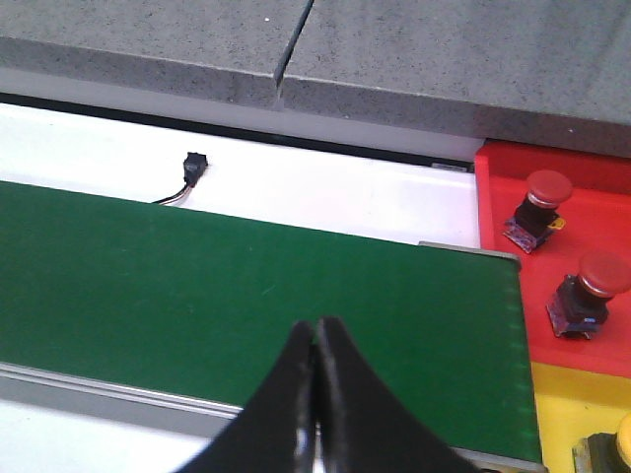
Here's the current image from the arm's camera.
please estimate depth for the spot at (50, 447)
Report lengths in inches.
13.5 in
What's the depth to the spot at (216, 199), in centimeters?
50.3 cm
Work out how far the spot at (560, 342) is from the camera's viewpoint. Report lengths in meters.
0.404 m
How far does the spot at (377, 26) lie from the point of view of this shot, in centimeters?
55.9 cm
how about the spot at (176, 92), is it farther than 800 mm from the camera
no
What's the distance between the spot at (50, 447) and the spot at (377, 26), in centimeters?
51.0 cm
